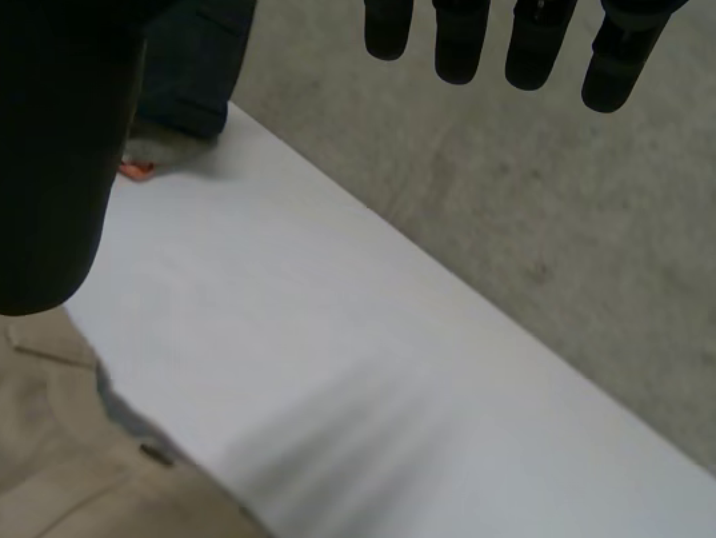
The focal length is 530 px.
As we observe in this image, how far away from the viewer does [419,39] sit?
676 mm

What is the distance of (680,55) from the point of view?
536 millimetres

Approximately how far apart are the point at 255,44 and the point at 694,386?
29.87 inches

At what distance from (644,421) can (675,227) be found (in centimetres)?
23.4

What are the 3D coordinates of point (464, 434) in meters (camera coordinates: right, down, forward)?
(0.092, 0.142, 0.450)

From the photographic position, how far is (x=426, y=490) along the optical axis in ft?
1.277

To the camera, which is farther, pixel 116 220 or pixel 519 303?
pixel 519 303

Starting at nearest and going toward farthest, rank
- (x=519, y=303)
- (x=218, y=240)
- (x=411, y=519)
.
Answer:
(x=411, y=519), (x=218, y=240), (x=519, y=303)

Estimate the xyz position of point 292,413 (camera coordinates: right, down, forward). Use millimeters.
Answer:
(-48, 106, 387)

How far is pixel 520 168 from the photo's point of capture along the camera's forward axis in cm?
64.3

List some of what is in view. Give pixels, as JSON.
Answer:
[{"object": "tan trousers", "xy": [47, 485]}]

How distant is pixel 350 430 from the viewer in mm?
400

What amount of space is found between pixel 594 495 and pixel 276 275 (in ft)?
1.142

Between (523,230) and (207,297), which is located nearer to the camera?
(207,297)

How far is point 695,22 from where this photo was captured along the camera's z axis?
1.722 ft

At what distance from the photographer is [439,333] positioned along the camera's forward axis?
55.0cm

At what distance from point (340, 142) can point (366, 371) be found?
0.417 m

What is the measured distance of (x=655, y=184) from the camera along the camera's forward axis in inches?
22.50
